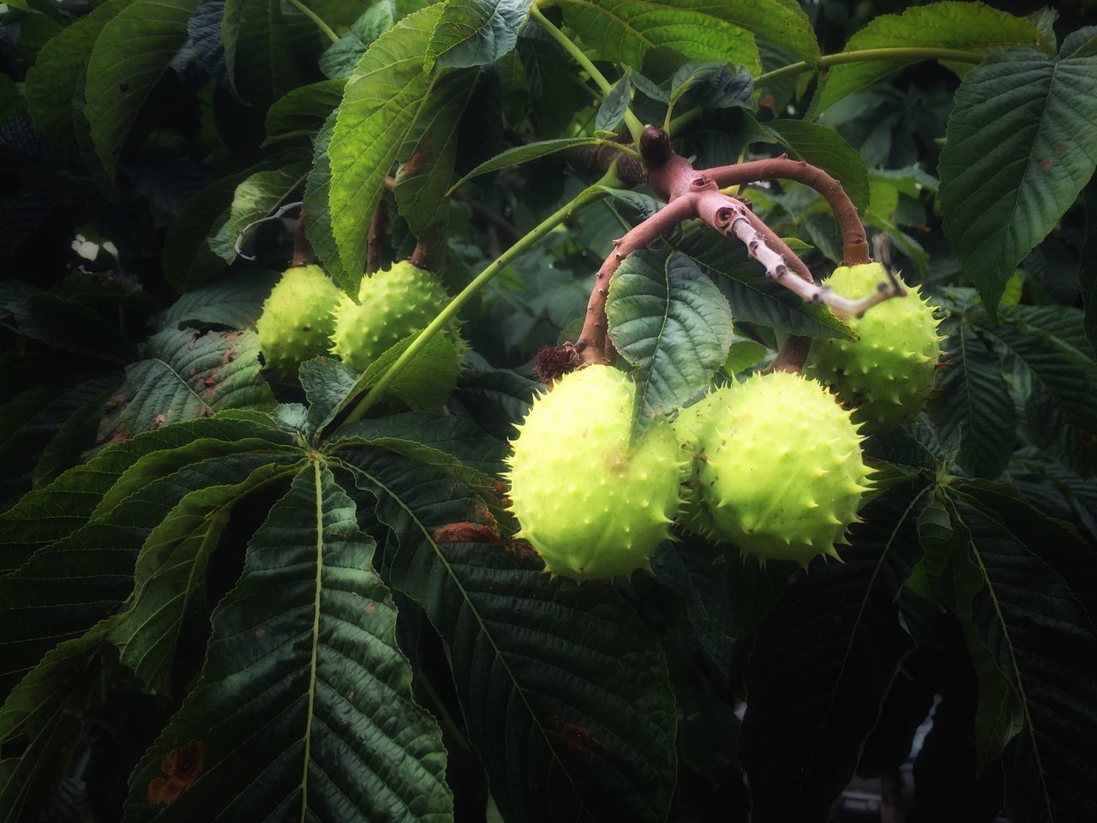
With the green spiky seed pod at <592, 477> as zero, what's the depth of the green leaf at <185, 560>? 5 centimetres
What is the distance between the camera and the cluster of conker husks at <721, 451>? 29 centimetres
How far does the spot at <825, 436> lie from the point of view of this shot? 29 centimetres
